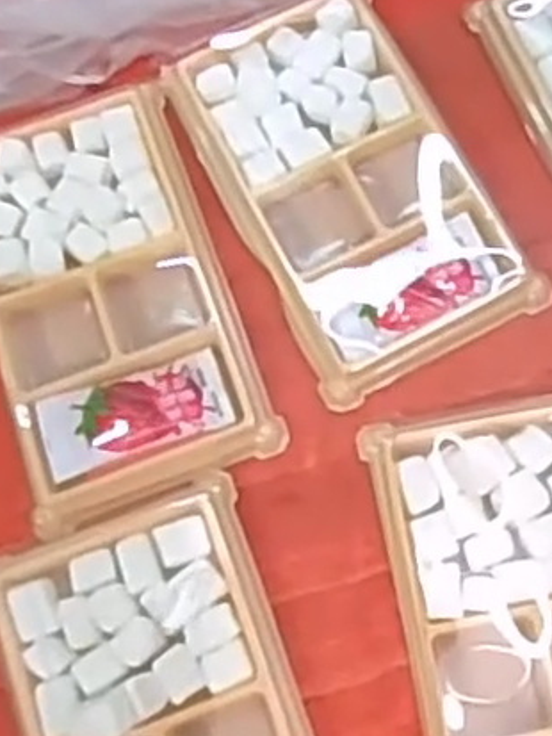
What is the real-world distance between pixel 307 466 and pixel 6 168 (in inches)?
5.59

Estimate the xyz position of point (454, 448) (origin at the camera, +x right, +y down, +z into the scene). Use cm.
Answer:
(5.5, 2.4, 35.3)

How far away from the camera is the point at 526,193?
381 mm

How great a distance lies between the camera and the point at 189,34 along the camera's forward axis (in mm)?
398

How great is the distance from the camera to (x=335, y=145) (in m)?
0.38

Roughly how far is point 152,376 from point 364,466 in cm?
7.2

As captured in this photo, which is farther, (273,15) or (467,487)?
(273,15)

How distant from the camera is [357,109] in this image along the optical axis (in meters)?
0.39

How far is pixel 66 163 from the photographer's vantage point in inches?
15.40

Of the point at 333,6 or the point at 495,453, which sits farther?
the point at 333,6

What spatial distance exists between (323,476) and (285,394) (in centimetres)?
2.9

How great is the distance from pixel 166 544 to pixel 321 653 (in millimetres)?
57

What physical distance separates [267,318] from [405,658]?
0.376 ft

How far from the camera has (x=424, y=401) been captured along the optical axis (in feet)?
1.20

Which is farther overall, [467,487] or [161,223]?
[161,223]

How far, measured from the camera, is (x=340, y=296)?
14.28 inches

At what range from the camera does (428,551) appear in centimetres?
34.7

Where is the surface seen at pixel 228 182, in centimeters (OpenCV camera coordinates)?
(-1.6, -6.2, 38.6)

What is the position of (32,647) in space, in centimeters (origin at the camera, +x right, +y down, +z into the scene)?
(-7.0, 8.1, 35.0)

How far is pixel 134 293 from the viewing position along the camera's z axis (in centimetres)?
38.2

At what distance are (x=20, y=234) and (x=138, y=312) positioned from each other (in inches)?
1.85
